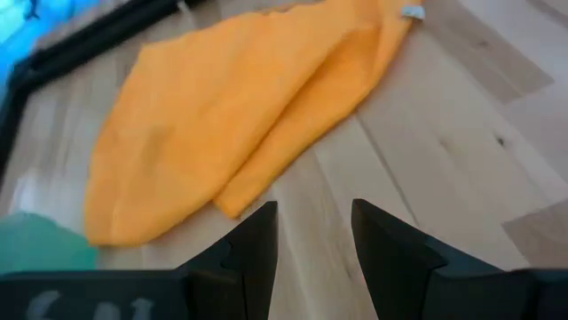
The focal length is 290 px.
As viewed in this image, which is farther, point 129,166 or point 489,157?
point 129,166

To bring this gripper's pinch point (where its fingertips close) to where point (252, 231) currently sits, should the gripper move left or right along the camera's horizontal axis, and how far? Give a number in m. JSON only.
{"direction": "left", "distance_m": 0.019}

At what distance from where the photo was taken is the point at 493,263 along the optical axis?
166 mm

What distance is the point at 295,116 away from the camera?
25.9 cm

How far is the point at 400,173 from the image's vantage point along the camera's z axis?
0.21 metres

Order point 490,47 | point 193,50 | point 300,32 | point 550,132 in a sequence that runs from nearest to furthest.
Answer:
point 550,132 → point 490,47 → point 300,32 → point 193,50

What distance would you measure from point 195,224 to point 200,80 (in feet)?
0.52

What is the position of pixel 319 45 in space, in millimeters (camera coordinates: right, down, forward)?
(31, -111, 271)

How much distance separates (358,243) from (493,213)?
0.436ft

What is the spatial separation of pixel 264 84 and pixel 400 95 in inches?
4.89

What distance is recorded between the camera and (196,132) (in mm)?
276

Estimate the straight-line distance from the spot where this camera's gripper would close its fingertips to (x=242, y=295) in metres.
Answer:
0.06

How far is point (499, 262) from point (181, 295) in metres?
0.19

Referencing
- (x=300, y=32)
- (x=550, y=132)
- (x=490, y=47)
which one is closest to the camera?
(x=550, y=132)

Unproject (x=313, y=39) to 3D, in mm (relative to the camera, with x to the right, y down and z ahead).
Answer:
(27, -120, 279)

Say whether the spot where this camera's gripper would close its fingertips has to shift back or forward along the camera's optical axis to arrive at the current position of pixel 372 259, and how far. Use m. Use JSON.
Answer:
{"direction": "back", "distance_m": 0.024}

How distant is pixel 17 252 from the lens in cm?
25.7

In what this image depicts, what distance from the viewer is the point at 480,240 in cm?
17.4

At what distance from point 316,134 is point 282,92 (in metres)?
0.05

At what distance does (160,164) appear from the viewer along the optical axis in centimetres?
26.5

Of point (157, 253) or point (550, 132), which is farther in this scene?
point (157, 253)

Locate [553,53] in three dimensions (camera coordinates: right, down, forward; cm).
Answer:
(20.0, -8.2, 21.4)

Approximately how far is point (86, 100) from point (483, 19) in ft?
1.62

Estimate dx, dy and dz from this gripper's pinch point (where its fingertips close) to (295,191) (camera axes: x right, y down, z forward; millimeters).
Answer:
(-3, 4, 123)

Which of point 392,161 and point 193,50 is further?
point 193,50

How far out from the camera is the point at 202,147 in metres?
0.27

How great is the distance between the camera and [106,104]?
39.4 cm
